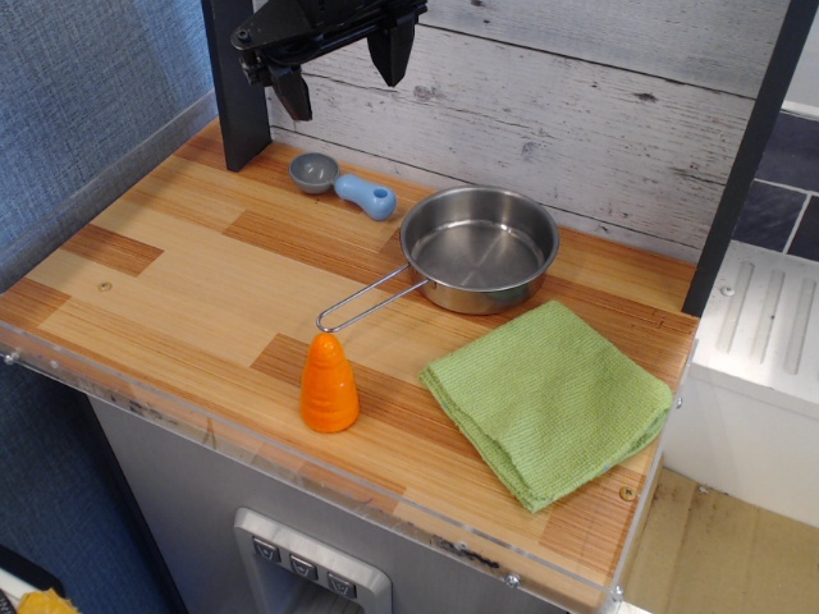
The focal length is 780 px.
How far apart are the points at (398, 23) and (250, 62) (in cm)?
7.7
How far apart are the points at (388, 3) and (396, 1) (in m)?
0.004
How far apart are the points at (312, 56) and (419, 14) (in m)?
0.061
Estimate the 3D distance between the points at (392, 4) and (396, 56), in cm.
3.0
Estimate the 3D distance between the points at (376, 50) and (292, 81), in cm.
6.7
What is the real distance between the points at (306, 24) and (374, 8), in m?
0.034
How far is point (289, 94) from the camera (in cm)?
40.0
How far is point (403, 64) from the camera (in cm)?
42.6
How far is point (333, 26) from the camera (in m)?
0.374
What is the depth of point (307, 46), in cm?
39.2
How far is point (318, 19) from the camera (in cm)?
36.7
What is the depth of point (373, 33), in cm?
40.5
